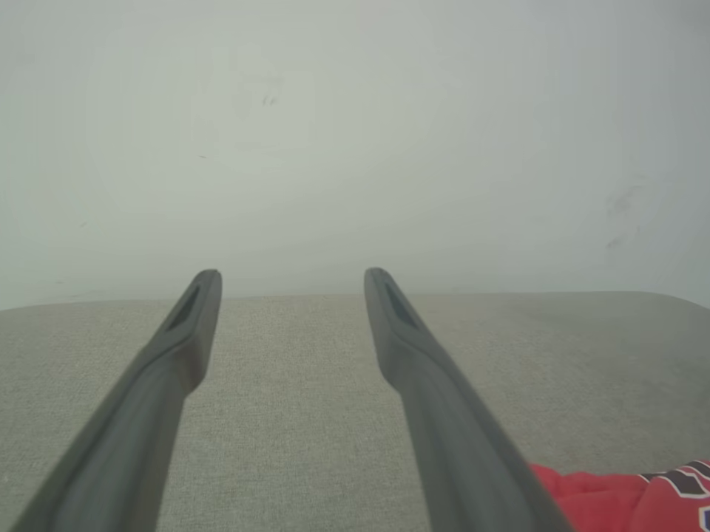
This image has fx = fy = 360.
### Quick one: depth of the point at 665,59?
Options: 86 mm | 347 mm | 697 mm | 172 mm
697 mm

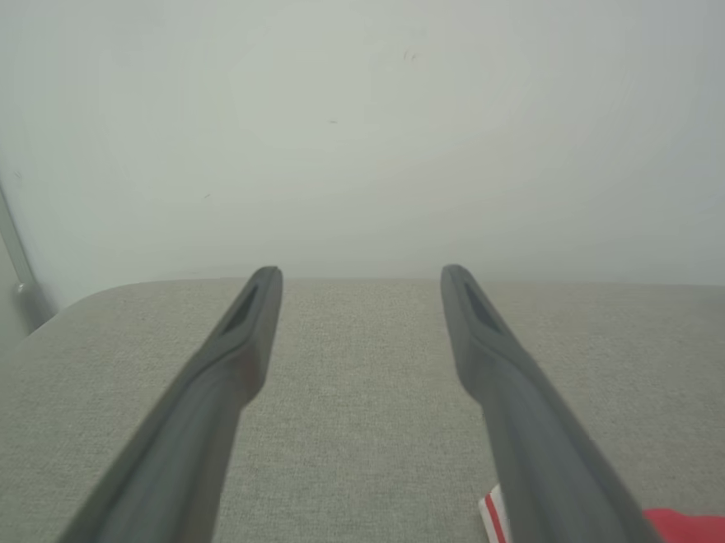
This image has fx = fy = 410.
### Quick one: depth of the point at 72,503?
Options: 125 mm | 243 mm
243 mm

